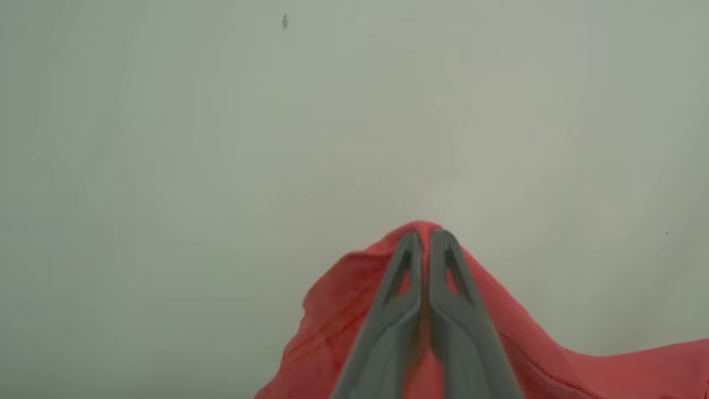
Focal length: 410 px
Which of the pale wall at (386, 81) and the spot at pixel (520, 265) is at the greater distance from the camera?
The spot at pixel (520, 265)
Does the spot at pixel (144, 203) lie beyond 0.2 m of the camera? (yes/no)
Yes
